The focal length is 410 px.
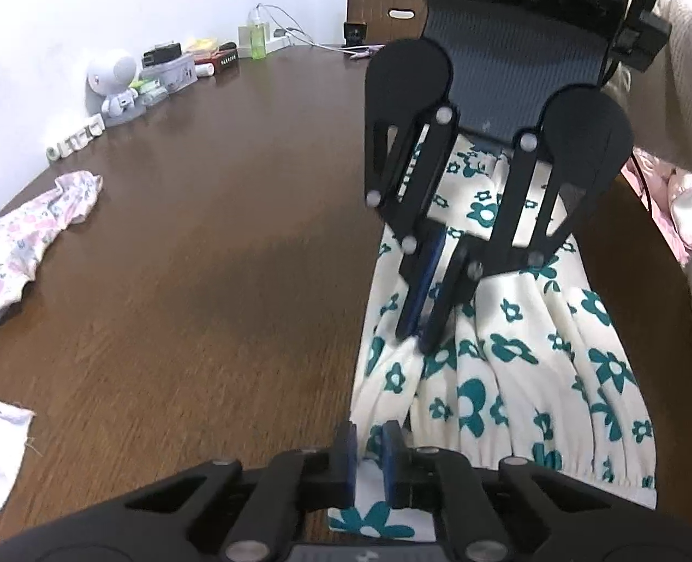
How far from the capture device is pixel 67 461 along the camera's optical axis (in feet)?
0.55

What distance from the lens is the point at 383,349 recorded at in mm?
196

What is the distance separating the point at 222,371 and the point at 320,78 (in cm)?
60.7

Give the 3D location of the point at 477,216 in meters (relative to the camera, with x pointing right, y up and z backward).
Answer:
(0.097, 0.050, -0.292)

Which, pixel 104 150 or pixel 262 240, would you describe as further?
pixel 104 150

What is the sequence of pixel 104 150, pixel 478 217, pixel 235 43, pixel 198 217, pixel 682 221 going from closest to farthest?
pixel 478 217 < pixel 198 217 < pixel 104 150 < pixel 682 221 < pixel 235 43

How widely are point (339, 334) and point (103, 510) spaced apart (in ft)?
0.58

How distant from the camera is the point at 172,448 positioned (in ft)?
0.58

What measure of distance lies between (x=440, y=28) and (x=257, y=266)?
18.9 centimetres

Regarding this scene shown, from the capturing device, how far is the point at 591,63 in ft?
0.43

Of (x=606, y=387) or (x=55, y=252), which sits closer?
(x=606, y=387)

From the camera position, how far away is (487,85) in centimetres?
15.7

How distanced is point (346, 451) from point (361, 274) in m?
0.16

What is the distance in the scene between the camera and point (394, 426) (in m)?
0.14

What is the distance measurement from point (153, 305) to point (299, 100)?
1.382ft

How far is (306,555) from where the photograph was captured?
0.05 m

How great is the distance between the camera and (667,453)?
0.16m

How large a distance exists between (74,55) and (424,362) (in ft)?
2.37

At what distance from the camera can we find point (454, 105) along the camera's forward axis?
167 millimetres

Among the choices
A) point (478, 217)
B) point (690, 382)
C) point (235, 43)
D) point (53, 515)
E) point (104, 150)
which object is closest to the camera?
point (53, 515)

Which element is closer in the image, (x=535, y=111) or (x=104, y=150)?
(x=535, y=111)

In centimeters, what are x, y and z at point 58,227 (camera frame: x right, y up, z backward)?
(-28.8, 6.5, -33.2)

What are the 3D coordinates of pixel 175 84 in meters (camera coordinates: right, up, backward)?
(-0.333, 0.393, -0.681)
